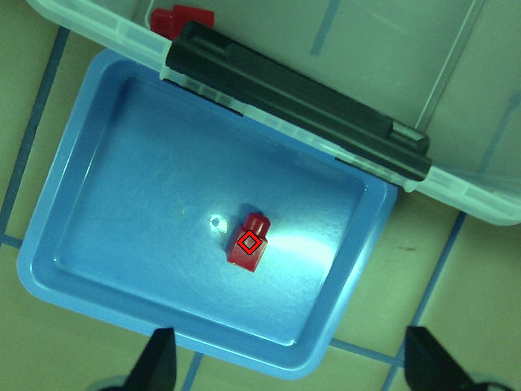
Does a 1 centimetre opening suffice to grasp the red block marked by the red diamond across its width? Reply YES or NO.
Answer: NO
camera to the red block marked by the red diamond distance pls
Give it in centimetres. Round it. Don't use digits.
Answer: thirty-nine centimetres
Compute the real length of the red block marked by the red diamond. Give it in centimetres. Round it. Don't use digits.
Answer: six centimetres
